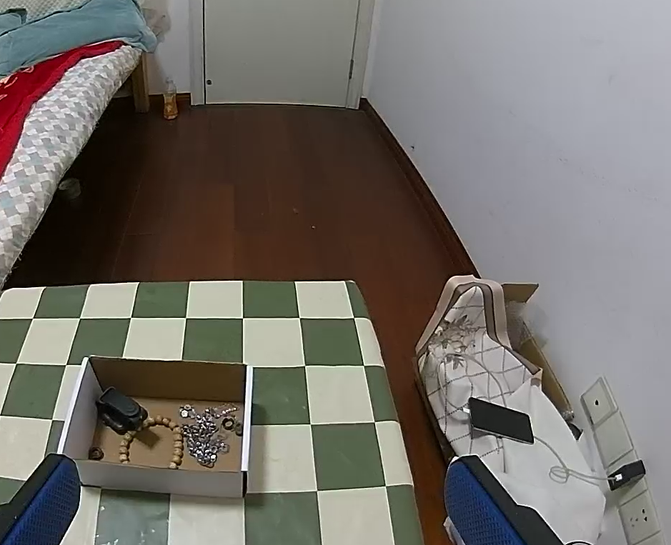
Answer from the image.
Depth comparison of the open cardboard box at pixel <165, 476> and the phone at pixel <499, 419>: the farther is the phone.
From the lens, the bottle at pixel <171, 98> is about 81.9 inches away.
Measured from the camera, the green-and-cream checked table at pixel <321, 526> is 15.3 inches away.
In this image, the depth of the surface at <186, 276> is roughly 48.8 inches.
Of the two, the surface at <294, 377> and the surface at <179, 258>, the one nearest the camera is the surface at <294, 377>.
